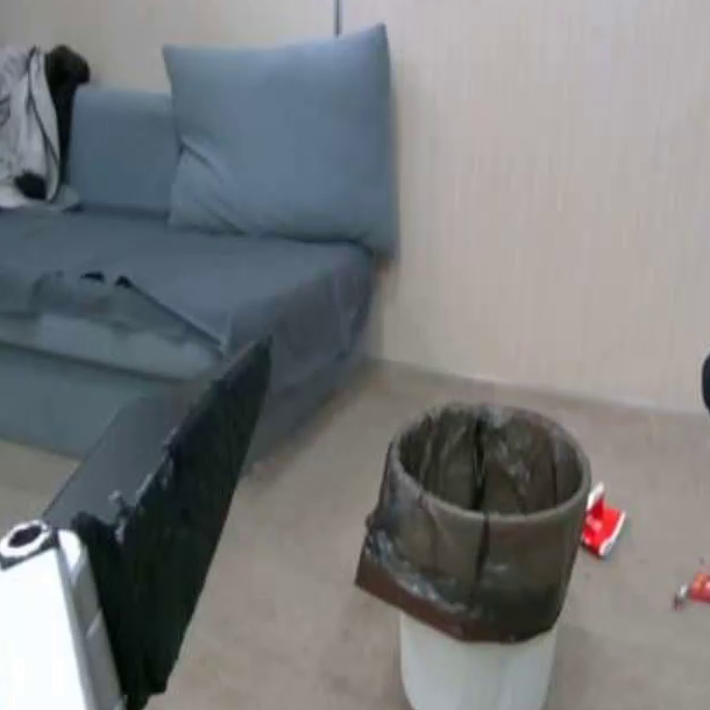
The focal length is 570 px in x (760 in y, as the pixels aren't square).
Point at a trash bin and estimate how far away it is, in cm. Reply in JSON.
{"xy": [476, 522], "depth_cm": 58.5}
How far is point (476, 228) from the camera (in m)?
1.665
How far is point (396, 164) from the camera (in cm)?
167.8
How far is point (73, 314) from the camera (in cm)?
108.4
